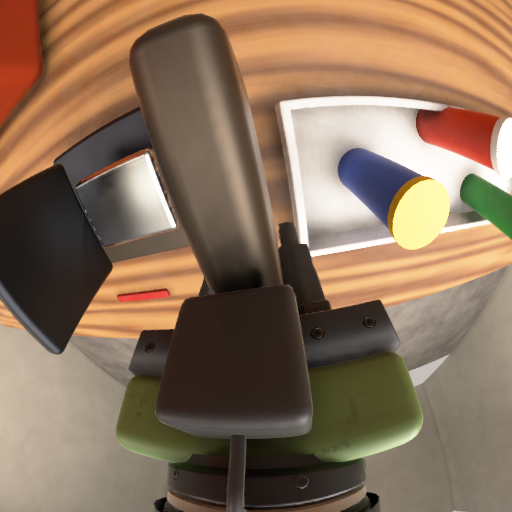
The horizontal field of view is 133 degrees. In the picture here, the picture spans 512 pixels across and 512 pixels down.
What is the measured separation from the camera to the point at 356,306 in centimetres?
7.0

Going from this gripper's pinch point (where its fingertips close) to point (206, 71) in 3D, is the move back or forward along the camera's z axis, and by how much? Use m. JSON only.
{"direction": "back", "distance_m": 0.125}

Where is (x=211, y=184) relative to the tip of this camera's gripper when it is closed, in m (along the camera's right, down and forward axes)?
(-0.013, -0.008, -0.110)

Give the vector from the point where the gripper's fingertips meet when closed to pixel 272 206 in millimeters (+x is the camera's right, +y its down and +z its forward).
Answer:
(19, -58, 132)

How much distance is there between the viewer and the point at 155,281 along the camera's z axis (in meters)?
0.370

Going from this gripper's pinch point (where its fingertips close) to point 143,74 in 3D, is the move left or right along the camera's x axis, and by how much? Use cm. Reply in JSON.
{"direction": "left", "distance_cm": 2.7}

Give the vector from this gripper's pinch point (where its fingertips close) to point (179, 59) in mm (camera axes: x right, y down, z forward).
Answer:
(-19, -32, -127)

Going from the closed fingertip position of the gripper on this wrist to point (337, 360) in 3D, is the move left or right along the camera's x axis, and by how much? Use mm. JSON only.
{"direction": "right", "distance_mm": 21}

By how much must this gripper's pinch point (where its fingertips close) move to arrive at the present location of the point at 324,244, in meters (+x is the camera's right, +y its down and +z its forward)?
(0.082, -0.006, 0.107)

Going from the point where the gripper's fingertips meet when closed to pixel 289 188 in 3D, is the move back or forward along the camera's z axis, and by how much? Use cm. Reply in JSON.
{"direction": "forward", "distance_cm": 10.3}

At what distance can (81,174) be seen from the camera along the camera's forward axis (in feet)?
0.677

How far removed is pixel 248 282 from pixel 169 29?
7.0 cm

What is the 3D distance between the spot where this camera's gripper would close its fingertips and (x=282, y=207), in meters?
0.148

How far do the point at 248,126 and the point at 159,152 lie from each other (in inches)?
0.86

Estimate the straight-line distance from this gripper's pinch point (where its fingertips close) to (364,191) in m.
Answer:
0.111

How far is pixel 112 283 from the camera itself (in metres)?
0.376

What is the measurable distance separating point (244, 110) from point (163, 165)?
0.023 meters

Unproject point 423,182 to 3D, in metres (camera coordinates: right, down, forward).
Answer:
(0.116, -0.051, 0.116)

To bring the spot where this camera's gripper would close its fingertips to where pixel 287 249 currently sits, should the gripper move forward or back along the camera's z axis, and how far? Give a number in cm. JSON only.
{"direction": "back", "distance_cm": 3.6}

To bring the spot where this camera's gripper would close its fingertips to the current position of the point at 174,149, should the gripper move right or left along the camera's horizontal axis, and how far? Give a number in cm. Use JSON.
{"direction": "left", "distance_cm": 2.1}
